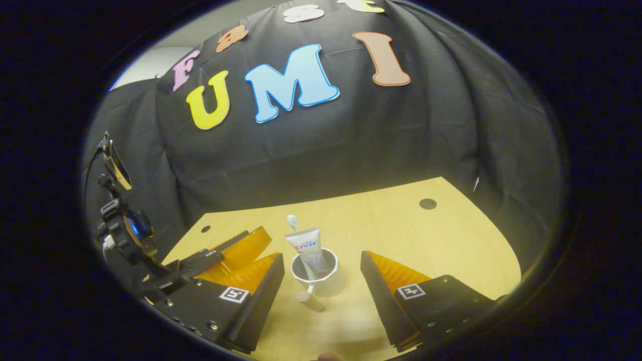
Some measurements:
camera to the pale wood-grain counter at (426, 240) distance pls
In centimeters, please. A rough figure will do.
It's about 28 cm away.
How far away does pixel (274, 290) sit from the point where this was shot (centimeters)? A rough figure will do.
It's 10 cm away.
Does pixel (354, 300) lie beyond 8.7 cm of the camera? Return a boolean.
true
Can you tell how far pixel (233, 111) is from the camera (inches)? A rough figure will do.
Depth: 21 in.
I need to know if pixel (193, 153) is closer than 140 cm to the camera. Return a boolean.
true
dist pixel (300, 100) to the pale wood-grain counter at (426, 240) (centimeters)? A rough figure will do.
roughly 60 cm
